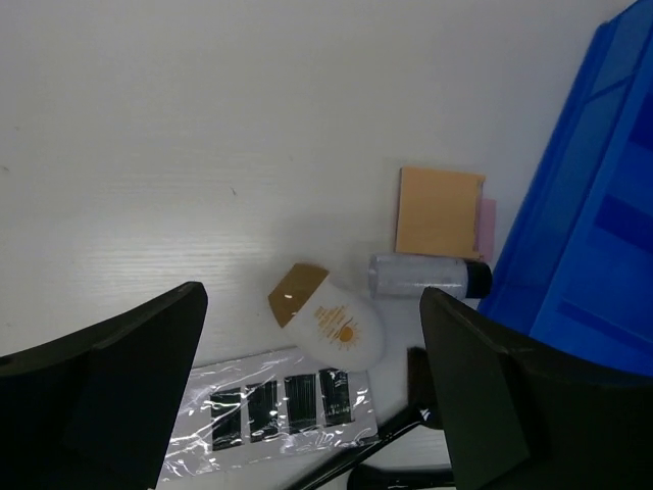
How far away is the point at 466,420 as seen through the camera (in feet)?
0.34

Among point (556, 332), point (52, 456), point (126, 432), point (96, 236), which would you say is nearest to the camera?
point (52, 456)

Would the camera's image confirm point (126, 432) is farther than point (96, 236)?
No

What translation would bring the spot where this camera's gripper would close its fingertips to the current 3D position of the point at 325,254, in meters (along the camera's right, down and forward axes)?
(0.006, -0.012, 0.172)

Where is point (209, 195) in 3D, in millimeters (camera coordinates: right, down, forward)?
(-91, -42, 314)

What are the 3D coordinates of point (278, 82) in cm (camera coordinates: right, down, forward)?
(-3.9, -13.4, 32.1)

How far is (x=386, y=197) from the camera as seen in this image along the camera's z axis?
32.8cm

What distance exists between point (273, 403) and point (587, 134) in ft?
1.02

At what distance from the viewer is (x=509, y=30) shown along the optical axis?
1.121 feet

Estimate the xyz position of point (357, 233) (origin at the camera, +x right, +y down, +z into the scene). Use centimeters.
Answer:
(2.5, -1.3, 32.5)

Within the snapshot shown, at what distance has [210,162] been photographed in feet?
1.03

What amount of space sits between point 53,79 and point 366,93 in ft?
0.80

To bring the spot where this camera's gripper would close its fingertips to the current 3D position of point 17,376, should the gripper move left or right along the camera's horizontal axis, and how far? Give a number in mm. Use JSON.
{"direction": "left", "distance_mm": 42}

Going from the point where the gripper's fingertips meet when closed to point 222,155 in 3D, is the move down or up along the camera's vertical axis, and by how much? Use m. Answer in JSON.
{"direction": "up", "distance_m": 0.090}

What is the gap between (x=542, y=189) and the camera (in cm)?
32.0

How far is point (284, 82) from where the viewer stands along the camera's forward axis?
321 mm

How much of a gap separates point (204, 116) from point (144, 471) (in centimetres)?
27.1

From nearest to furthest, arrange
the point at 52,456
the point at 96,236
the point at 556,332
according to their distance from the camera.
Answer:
the point at 52,456 < the point at 96,236 < the point at 556,332

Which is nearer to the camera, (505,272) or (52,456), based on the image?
(52,456)

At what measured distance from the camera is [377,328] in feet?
1.01

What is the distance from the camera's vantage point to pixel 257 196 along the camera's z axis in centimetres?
31.7

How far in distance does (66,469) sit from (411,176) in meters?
0.28

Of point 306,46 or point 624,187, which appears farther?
point 624,187

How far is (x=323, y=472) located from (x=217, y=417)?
0.308ft

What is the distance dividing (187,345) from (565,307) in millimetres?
289

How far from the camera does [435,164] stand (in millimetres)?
333

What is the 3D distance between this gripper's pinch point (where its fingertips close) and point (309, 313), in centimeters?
14.9
